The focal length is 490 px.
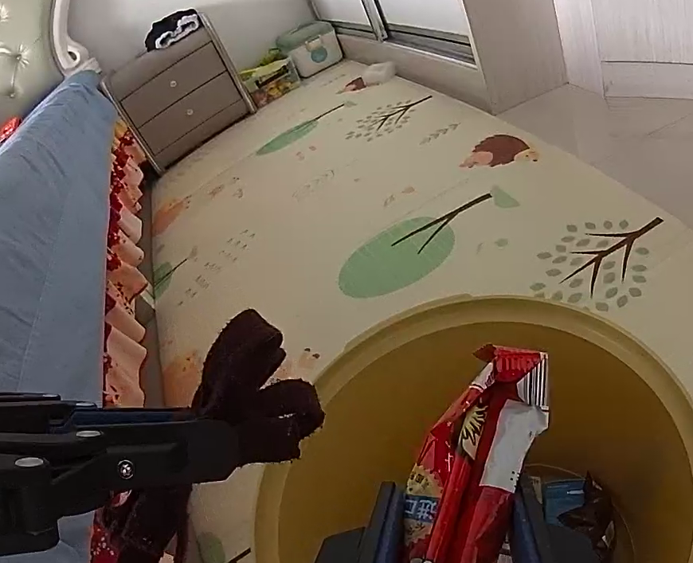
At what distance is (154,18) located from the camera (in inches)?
68.32

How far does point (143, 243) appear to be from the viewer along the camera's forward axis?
50.37 inches

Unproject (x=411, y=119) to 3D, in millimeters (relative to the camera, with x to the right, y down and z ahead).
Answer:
(147, -415, 1192)

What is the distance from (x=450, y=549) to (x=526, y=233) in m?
0.72

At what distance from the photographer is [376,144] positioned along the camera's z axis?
3.797ft

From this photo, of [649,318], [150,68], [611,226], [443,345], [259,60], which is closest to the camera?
[443,345]

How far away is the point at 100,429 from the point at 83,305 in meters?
0.65

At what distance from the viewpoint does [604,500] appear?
1.222 ft

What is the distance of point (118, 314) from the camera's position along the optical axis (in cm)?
79.0

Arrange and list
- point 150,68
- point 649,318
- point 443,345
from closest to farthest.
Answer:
point 443,345 → point 649,318 → point 150,68

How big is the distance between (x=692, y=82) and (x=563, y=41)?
322 millimetres

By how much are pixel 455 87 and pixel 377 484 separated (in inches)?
42.19

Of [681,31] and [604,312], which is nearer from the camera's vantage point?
[604,312]

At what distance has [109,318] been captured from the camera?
76.5 cm

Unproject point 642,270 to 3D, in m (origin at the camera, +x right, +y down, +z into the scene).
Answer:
(0.413, -0.030, 0.606)

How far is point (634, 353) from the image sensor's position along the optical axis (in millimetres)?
258

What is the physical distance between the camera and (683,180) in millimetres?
708

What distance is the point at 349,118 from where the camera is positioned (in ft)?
4.42

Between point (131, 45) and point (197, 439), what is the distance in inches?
83.99

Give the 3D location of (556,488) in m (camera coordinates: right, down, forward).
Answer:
(0.199, 0.198, 0.410)

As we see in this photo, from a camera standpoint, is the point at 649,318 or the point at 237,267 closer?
the point at 649,318

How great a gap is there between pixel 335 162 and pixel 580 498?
951 millimetres

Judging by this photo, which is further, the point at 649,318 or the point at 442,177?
the point at 442,177
